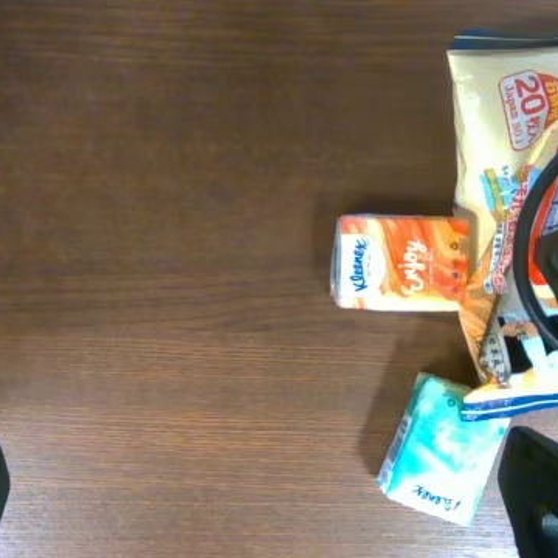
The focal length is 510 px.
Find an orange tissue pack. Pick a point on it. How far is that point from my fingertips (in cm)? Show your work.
Where the fingertips would meet: pixel (251, 457), depth: about 9.5 cm
Orange tissue pack: pixel (402, 254), depth: about 28.9 cm
Forward = object depth - fingertip depth = 28.9 - 9.5 = 19.4 cm
Right of the fingertips: about 8.5 cm
Down from the fingertips: about -4.8 cm
Straight-line distance = sqrt(forward^2 + right^2 + down^2) = sqrt(19.4^2 + 8.5^2 + (-4.8)^2) = 21.7 cm
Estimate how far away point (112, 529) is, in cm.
31.4
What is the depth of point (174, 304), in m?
0.32
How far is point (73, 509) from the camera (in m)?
0.32
